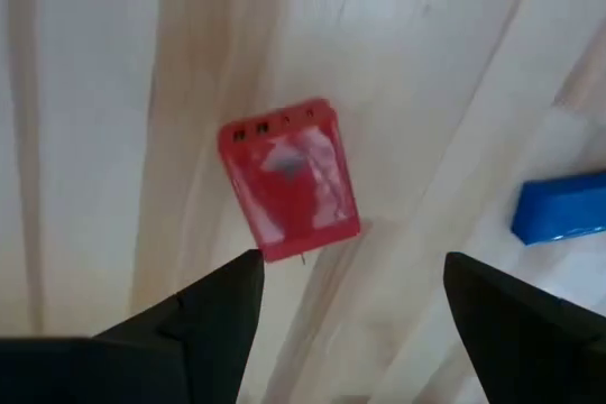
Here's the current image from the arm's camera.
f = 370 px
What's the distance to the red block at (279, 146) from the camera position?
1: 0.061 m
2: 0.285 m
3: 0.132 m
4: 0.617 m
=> 3
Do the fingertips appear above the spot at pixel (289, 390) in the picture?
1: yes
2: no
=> 1
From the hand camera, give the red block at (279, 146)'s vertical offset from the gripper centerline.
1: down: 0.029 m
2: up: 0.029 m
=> 2
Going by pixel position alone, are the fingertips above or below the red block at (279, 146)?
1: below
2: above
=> 1
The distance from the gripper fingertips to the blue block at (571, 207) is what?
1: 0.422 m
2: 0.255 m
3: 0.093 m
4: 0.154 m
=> 4
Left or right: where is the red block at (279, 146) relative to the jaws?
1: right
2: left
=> 2
